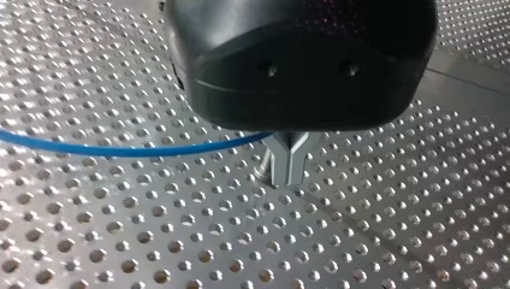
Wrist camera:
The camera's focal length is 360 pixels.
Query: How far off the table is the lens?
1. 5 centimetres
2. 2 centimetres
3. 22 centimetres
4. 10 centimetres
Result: 3
